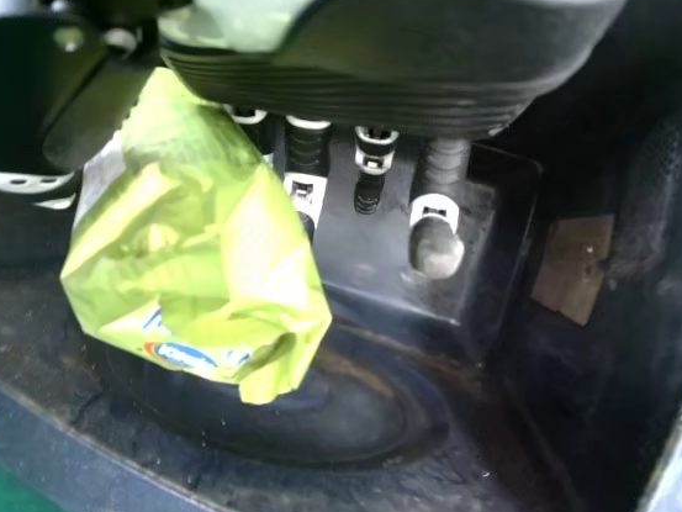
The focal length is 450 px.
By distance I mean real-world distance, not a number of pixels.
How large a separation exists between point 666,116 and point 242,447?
20.9 cm

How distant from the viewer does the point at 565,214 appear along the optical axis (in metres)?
0.26

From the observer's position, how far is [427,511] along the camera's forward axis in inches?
5.77

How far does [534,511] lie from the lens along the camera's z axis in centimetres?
14.8

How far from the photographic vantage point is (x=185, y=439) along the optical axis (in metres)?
0.15

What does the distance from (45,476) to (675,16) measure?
259 millimetres

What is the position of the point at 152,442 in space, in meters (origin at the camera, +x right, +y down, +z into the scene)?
(-0.064, 0.065, 0.141)

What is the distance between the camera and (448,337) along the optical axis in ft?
1.26

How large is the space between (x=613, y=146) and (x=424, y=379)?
0.642ft

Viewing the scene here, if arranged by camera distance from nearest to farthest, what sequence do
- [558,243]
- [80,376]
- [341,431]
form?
[80,376] < [341,431] < [558,243]

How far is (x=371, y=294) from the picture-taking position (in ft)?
1.33

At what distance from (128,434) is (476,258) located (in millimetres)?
314

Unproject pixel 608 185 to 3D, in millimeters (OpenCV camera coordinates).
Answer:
(132, -32, 197)

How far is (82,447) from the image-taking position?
0.13 metres

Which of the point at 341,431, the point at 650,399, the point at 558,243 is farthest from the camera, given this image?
the point at 558,243

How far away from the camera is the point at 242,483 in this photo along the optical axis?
0.14 m

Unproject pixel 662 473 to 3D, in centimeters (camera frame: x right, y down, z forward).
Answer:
(8.6, 6.1, 9.4)

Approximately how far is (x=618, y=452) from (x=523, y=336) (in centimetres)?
16.5

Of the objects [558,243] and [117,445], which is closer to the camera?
[117,445]

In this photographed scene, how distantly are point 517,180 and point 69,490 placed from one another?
361mm

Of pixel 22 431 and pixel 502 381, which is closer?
pixel 22 431

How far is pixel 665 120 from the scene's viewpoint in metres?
0.14

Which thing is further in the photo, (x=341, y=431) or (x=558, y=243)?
(x=558, y=243)
